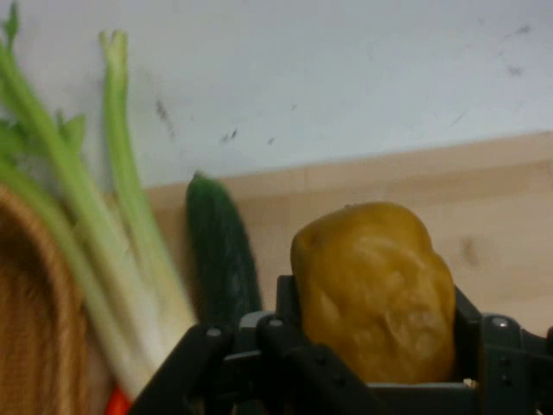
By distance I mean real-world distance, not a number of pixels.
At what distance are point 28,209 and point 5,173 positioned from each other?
74 millimetres

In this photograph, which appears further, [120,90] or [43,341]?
[120,90]

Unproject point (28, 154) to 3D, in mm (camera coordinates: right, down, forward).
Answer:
(-193, -41, 409)

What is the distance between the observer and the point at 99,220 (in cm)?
35.3

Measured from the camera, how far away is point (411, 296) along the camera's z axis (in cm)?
14.2

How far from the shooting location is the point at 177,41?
17.69 inches

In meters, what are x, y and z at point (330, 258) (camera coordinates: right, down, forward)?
(0.015, 0.015, 0.149)

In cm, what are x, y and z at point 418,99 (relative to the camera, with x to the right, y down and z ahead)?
(11.0, -8.3, 40.7)

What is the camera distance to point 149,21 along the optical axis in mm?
460

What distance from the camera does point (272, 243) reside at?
368mm

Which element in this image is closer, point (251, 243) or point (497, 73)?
point (251, 243)

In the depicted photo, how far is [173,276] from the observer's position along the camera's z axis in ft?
1.123

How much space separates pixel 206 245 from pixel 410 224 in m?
0.195

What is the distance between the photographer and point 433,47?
0.423 meters

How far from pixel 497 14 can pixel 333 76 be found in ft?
0.466

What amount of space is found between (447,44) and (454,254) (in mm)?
177

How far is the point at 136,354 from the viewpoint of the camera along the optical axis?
0.315 metres

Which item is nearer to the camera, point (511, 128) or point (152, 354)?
point (152, 354)

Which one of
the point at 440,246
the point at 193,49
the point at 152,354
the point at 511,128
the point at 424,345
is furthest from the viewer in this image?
the point at 193,49

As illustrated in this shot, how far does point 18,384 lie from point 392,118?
12.81 inches

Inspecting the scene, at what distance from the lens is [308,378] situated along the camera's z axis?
102 mm

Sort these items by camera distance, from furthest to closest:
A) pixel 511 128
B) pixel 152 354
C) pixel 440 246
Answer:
pixel 511 128, pixel 440 246, pixel 152 354

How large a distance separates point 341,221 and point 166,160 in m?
0.276
